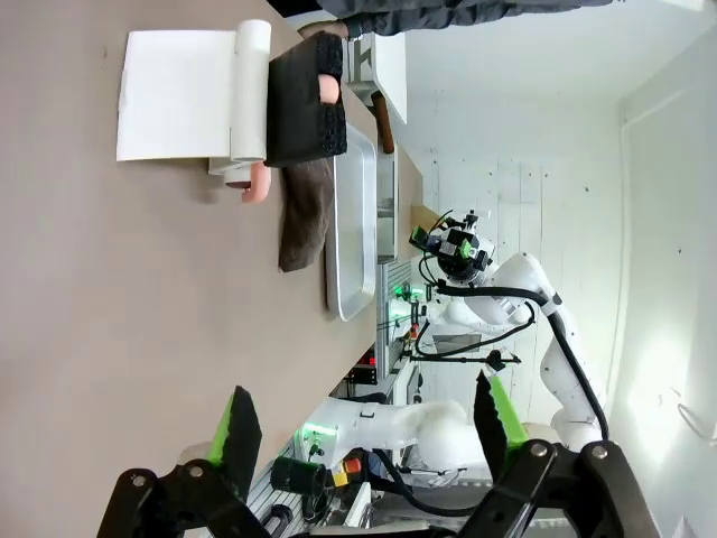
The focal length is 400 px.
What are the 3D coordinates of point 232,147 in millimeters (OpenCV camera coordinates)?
(-96, -102, 266)

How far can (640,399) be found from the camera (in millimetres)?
2800

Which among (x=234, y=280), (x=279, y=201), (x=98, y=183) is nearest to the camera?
(x=98, y=183)

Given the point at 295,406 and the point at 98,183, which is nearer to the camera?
the point at 98,183

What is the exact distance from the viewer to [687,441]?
1.923m

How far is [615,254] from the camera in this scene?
11.211 feet

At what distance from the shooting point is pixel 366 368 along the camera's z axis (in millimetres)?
2261

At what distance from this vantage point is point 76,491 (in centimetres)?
19.9

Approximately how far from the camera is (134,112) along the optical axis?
0.239 m

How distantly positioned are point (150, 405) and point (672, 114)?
3421mm

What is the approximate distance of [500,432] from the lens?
110mm

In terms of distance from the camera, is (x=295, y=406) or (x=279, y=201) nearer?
(x=279, y=201)

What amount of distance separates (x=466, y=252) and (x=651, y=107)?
317.1 centimetres

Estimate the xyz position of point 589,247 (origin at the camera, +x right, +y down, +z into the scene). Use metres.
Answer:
(2.169, -0.417, 3.511)

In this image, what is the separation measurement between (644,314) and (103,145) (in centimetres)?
369.4

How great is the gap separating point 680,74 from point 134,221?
3.295 m

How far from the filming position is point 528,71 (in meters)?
3.000

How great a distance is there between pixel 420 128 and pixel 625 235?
2344 millimetres

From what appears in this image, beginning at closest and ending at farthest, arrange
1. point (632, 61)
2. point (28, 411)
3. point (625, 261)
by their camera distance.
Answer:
1. point (28, 411)
2. point (632, 61)
3. point (625, 261)

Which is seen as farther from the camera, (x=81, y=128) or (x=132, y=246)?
(x=132, y=246)

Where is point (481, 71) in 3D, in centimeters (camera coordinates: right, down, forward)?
(104.1, -198.6, 321.0)

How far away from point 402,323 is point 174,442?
202.7 cm

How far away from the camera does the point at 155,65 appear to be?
23.7 cm
